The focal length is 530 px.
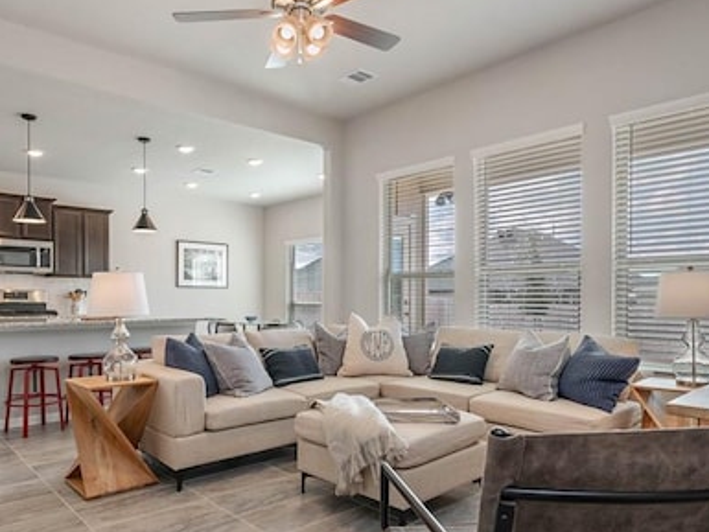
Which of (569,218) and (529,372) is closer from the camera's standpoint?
(529,372)

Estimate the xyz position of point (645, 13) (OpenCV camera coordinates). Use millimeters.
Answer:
(2012, -1753, 4198)

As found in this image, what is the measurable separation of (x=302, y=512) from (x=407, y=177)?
3.75m

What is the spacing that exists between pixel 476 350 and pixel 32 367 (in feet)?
12.5

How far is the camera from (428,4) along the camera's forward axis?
154 inches

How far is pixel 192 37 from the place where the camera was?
4.17m

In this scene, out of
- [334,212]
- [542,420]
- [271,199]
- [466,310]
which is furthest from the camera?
[271,199]

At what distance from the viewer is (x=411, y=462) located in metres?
2.70

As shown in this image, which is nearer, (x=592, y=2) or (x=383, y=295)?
(x=592, y=2)

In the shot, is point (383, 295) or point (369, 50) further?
point (383, 295)

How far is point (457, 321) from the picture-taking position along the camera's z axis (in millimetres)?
5146

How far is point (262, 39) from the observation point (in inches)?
169

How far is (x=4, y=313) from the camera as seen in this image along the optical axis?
672cm

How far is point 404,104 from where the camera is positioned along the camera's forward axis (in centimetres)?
571

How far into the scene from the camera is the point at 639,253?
4.13m

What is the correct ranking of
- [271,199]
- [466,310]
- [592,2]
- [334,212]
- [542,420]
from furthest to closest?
[271,199] → [334,212] → [466,310] → [592,2] → [542,420]

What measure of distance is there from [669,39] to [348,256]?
336 cm

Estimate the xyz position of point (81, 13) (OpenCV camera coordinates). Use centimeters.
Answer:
(-196, -179, 375)

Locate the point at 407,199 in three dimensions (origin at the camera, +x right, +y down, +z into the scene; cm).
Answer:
(52, -67, 570)

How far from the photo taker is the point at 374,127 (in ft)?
19.6

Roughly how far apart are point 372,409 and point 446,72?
11.2 ft

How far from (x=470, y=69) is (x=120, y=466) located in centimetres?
434

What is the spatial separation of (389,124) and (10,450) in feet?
15.3
